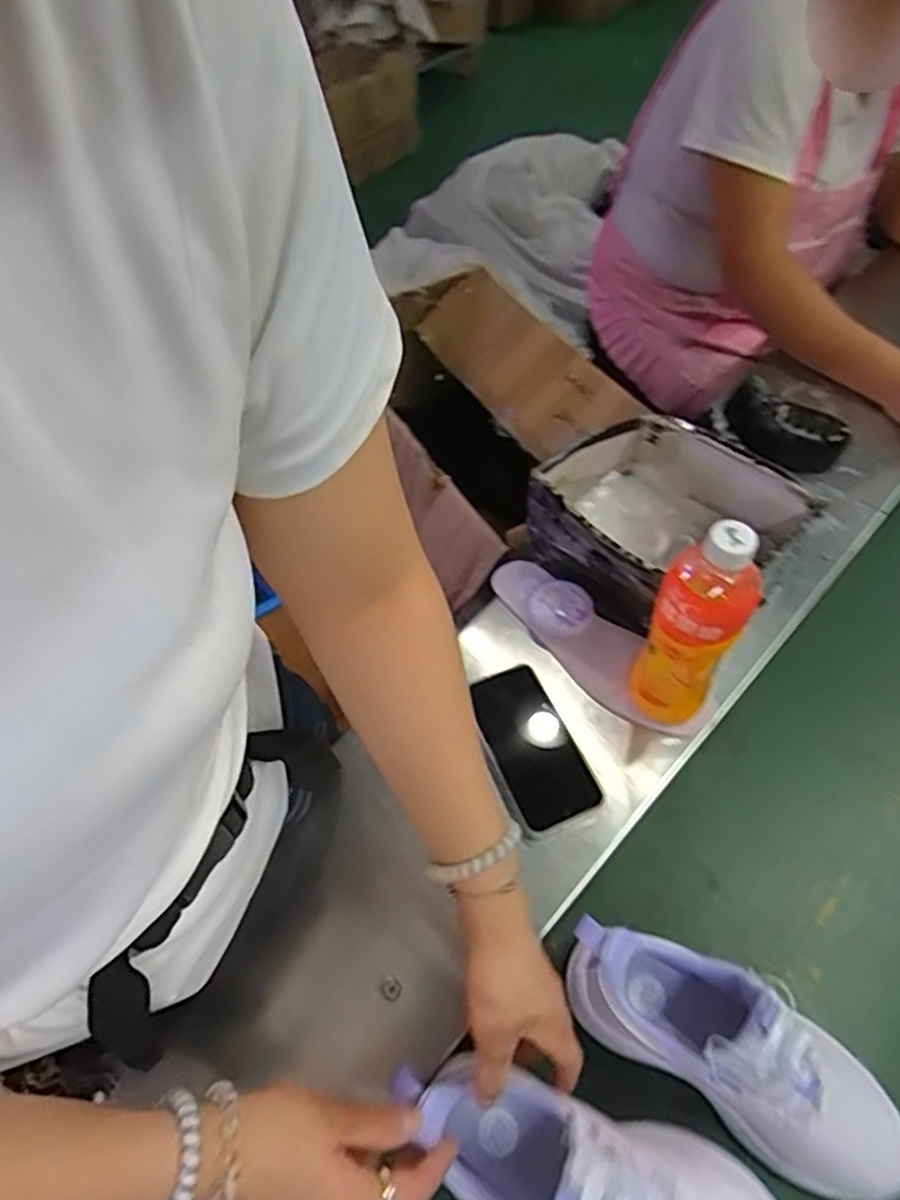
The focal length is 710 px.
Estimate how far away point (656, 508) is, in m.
0.641
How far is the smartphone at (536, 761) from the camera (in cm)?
62.7
